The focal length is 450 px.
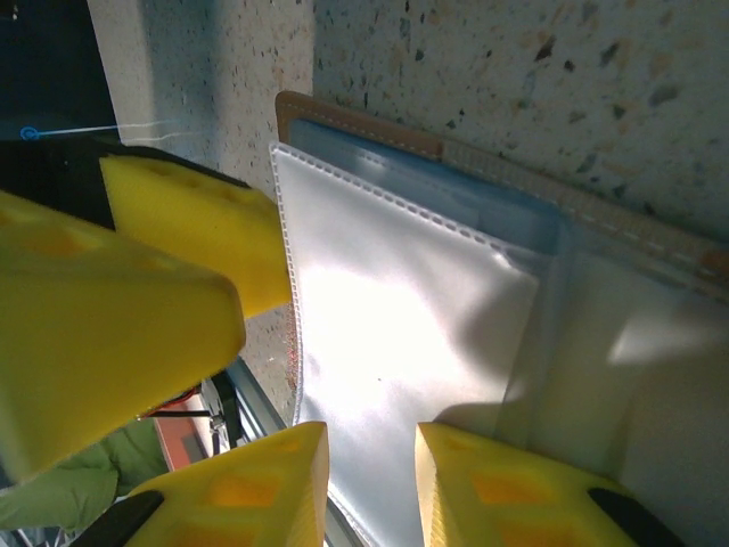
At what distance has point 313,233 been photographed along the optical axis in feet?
0.345

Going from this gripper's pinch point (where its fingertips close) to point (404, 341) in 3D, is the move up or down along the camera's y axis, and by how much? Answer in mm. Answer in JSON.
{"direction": "up", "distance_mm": 22}

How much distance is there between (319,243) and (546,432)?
0.061 metres

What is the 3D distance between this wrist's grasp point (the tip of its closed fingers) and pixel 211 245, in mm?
62

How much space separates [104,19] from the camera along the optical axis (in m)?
0.377

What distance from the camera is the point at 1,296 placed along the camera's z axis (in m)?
0.058

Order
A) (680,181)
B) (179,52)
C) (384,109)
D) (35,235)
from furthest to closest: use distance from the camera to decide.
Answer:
(179,52) → (384,109) → (35,235) → (680,181)

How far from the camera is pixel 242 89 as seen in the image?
154 mm

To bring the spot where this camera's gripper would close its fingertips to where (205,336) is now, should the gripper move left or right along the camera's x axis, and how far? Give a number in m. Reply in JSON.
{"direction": "left", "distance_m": 0.028}

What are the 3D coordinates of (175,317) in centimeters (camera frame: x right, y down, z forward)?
(-3.1, 0.6, 7.1)

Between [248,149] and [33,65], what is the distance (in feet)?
1.656

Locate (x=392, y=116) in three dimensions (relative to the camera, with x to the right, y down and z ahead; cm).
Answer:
(0.5, -3.3, 9.0)

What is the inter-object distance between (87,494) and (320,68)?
3.820 ft

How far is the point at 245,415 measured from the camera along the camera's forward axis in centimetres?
30.8

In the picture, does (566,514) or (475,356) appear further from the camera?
(475,356)

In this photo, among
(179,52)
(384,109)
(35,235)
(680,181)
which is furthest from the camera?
(179,52)

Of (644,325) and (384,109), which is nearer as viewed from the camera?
(644,325)

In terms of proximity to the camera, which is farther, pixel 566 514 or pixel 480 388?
pixel 480 388

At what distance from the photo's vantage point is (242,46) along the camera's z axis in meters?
0.144

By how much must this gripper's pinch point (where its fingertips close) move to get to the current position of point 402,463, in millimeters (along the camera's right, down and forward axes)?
(8, 11, 17)

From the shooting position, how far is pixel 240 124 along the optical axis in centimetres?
16.5

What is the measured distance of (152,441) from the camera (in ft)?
3.449

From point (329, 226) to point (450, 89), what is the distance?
39 millimetres

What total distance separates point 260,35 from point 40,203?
0.078 metres

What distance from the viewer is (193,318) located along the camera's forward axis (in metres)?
0.073

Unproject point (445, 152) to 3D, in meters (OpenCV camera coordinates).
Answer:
(0.014, -0.022, 0.079)
